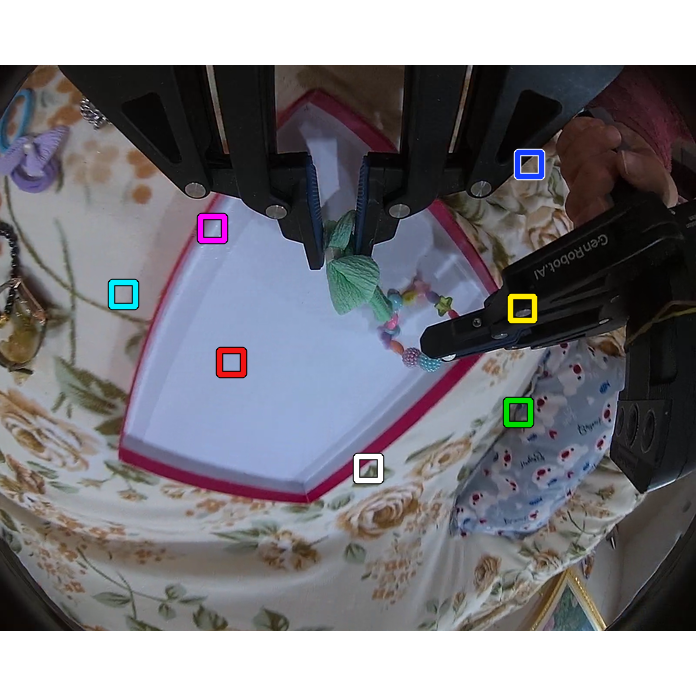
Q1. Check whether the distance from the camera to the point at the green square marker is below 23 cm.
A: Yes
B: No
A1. B

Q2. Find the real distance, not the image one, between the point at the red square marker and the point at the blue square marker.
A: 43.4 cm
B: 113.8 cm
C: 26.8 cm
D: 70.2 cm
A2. C

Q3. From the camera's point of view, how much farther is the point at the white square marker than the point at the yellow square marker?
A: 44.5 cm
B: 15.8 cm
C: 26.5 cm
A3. C

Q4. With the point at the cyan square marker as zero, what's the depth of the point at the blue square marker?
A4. 2.4 cm

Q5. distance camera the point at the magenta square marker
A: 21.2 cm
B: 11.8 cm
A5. B

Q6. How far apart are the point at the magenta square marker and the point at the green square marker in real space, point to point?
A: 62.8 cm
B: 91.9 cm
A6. A

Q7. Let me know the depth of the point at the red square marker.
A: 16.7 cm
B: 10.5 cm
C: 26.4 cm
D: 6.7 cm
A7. A

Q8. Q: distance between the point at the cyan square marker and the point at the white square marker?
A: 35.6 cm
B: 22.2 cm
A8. A

